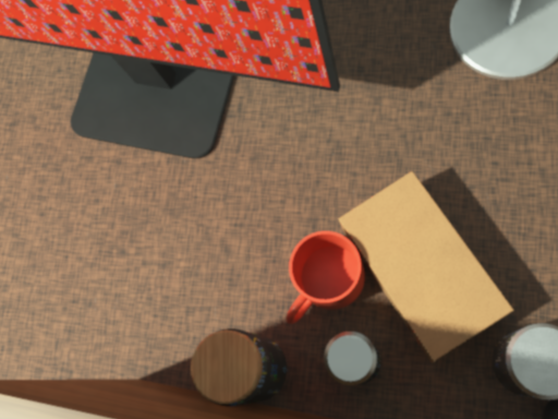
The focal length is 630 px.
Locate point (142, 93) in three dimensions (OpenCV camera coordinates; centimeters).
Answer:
(-19.3, -16.4, 89.6)

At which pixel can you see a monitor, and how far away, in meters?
[156, 24], 0.681 meters

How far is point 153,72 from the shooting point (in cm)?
84.5

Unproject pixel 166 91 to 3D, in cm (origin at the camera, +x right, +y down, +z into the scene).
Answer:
(-15.8, -16.6, 89.0)

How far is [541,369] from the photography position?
615mm

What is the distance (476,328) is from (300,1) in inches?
15.30

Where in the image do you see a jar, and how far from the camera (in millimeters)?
(238, 368), 636 millimeters

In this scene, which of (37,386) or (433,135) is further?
(433,135)

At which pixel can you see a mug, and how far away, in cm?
(325, 273), 78.7 cm

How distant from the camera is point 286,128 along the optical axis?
0.852 metres

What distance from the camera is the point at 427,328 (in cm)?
68.9

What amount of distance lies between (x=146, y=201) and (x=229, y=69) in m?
0.229

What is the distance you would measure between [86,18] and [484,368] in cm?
60.4

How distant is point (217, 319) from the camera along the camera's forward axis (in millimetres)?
802

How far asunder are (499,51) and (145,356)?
1.967 ft

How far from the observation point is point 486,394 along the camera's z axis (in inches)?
28.34

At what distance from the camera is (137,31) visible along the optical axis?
70.8 centimetres

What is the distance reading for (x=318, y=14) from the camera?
57.6 centimetres
